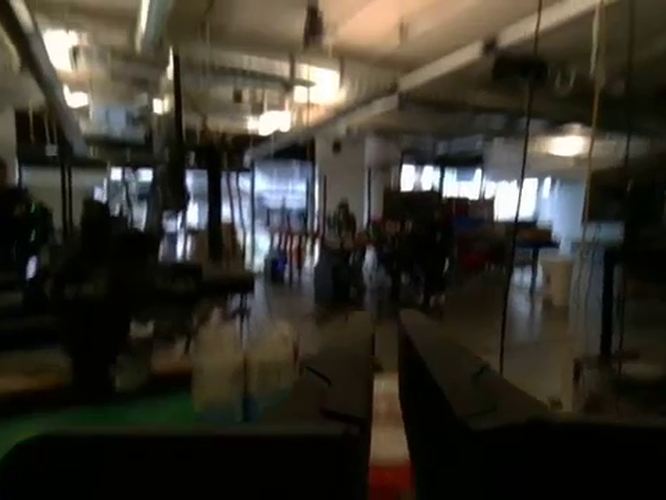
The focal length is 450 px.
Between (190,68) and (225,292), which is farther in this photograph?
(190,68)

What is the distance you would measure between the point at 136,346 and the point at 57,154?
367.5 centimetres

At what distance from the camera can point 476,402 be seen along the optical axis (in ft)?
0.20

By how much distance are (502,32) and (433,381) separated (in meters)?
4.34

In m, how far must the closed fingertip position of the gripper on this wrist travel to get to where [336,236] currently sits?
4.90

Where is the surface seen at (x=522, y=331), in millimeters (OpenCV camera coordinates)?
(1712, 735, 4073)

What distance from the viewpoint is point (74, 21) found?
3569 mm

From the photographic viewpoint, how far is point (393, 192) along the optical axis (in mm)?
4939

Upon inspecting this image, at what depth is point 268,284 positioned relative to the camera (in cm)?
506.7

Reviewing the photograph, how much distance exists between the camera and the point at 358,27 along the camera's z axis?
375.7 cm

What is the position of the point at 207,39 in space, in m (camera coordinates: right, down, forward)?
(-1.102, -1.842, 3.931)

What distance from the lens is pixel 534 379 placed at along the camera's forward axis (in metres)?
3.04

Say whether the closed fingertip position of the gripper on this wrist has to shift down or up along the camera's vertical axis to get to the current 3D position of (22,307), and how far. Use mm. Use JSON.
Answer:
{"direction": "down", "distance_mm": 111}

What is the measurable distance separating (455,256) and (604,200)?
70.80 inches

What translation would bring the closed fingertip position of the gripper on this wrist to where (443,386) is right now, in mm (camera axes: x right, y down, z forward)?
(7, 2, -40)

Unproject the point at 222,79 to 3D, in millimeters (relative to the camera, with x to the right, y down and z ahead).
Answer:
(-1082, -1665, 4402)

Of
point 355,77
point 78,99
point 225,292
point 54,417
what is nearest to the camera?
point 54,417

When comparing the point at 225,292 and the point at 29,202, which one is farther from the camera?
the point at 29,202

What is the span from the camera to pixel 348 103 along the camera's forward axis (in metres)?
4.83

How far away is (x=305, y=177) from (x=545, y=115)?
8.183 feet

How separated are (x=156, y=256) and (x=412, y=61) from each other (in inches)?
166.07

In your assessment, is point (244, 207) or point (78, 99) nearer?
point (78, 99)

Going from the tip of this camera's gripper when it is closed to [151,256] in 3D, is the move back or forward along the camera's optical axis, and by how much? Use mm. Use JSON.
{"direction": "forward", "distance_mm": 508}

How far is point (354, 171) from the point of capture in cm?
496.5

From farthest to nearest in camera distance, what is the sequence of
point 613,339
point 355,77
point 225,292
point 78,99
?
1. point 355,77
2. point 78,99
3. point 613,339
4. point 225,292

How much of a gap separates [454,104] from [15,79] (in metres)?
4.16

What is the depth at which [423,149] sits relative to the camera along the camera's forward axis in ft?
16.14
